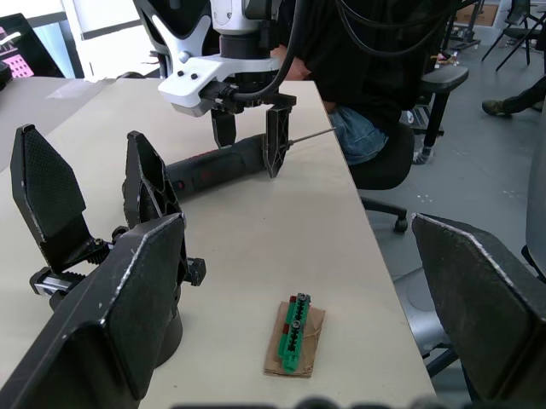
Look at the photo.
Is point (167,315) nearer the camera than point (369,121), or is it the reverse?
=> point (167,315)
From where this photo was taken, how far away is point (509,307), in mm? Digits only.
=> 62
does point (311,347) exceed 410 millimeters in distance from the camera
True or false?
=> False
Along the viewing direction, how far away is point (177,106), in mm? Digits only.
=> 298
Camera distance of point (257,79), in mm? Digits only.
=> 323
